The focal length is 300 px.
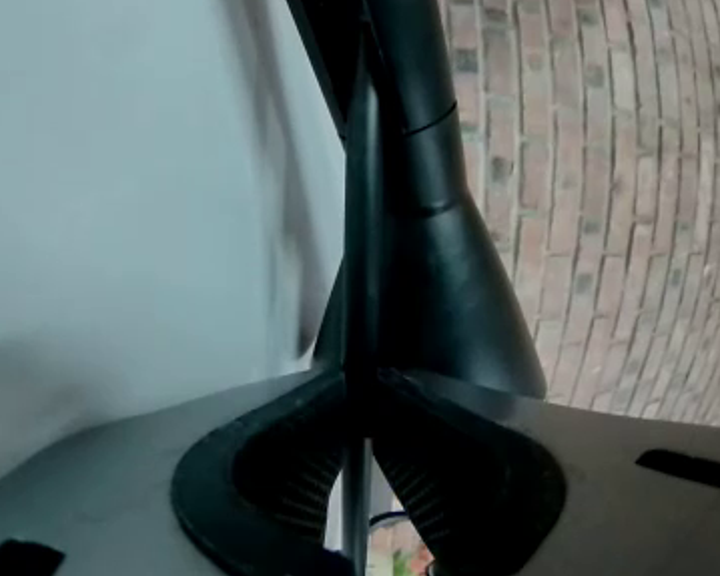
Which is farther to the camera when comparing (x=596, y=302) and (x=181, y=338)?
(x=596, y=302)

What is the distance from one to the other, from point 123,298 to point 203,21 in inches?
2.58

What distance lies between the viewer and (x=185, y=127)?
5.5cm

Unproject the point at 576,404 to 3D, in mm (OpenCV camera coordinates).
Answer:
(442, 259, 560)

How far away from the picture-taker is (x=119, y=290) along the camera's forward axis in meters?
0.047

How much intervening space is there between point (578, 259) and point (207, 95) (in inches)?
22.29

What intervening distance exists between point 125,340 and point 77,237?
0.85 inches

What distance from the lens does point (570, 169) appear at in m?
0.401

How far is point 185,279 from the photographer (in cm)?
6.5

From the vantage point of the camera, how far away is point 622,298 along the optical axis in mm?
470

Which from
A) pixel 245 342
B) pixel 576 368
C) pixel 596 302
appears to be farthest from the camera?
pixel 576 368

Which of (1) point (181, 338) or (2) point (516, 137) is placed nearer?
(1) point (181, 338)

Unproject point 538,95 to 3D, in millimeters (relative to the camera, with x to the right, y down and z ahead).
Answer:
(279, -281, 364)

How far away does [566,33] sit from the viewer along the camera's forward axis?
0.318m

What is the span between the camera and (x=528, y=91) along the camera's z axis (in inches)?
14.33

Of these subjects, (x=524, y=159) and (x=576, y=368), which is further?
(x=576, y=368)

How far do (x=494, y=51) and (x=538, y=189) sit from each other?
22.6 cm

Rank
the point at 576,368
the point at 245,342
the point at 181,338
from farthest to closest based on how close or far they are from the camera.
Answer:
the point at 576,368, the point at 245,342, the point at 181,338

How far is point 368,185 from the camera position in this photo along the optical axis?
8.7 cm

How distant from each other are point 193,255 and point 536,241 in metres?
0.505

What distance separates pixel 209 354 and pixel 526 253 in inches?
19.48

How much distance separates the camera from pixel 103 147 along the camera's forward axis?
0.038 meters

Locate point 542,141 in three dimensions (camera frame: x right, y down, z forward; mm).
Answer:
(285, -213, 391)
